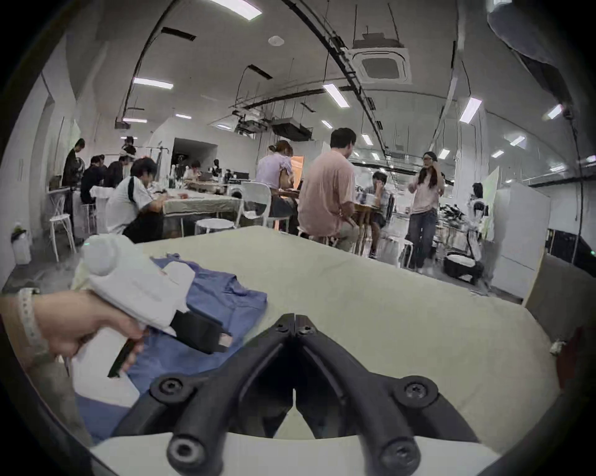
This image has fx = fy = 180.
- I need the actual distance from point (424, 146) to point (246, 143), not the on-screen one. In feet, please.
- About 26.3 feet.
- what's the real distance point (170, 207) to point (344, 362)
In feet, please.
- About 5.9 feet.
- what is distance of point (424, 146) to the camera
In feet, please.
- About 19.5 feet.
